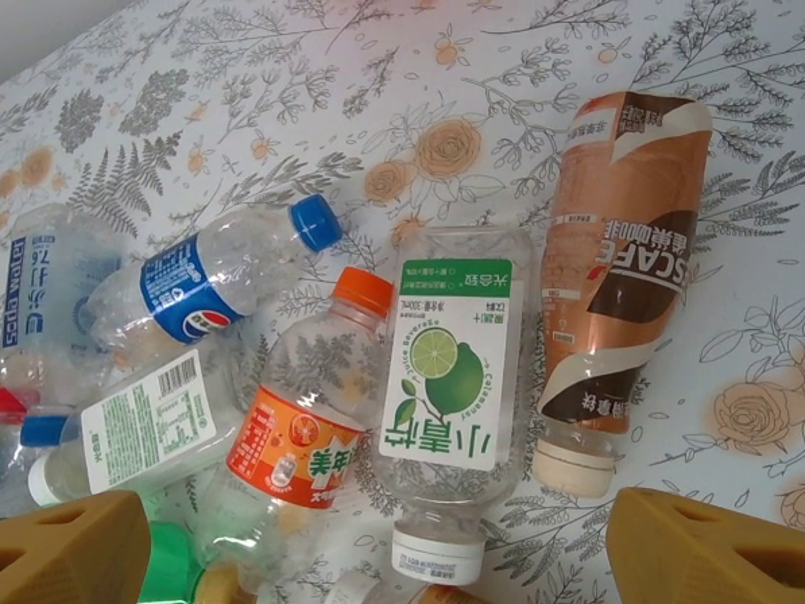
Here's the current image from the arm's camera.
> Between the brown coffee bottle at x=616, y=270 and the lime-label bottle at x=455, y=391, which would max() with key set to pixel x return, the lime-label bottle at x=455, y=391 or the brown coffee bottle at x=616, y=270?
the brown coffee bottle
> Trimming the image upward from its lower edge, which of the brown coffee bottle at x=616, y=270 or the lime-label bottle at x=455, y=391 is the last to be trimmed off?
the brown coffee bottle
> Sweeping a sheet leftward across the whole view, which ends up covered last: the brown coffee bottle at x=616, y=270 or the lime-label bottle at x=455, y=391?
the lime-label bottle
